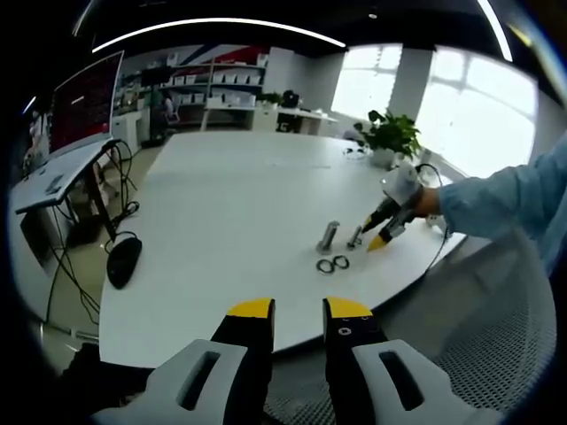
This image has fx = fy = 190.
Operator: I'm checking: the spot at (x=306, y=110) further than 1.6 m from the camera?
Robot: Yes.
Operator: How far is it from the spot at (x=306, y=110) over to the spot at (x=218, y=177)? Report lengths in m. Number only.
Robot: 3.75
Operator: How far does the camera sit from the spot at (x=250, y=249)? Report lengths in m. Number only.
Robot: 0.35
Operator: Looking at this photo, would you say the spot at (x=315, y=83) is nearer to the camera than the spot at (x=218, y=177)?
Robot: No.
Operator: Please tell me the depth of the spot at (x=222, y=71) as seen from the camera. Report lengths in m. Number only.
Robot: 3.60
